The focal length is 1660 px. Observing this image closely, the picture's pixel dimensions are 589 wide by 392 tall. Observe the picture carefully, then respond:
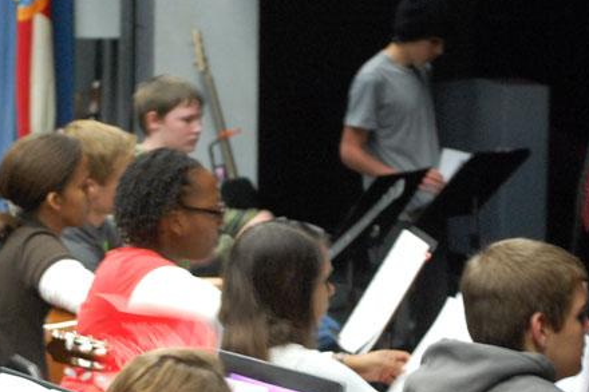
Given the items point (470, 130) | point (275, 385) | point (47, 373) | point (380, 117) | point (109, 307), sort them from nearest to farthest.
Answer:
1. point (275, 385)
2. point (109, 307)
3. point (47, 373)
4. point (380, 117)
5. point (470, 130)

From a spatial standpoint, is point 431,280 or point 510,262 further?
point 431,280

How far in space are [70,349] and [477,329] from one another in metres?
0.81

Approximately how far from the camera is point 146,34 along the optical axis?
893 centimetres

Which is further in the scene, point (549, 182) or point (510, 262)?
point (549, 182)

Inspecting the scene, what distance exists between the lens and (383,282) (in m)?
4.79

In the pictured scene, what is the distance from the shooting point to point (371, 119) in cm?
745

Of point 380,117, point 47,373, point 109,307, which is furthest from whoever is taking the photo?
point 380,117

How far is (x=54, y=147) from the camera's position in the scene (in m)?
4.86

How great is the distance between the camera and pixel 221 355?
3020 millimetres

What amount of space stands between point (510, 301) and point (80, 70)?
8.36 metres

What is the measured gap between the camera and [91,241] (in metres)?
5.25

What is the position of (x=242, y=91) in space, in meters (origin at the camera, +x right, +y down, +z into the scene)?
(-0.27, -0.54, 8.58)

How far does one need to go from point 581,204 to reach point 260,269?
2.27 meters

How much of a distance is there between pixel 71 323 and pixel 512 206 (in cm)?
469

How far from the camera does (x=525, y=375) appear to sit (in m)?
3.01

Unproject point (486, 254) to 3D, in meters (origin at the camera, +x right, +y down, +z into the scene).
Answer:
(0.37, 0.11, 3.25)

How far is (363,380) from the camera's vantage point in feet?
12.1

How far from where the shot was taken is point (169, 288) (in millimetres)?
3987

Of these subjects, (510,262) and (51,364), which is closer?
(510,262)

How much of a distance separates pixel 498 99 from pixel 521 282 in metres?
5.65

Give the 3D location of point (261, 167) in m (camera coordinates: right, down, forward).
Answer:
(-0.19, -0.16, 9.42)

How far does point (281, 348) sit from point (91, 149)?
171 centimetres
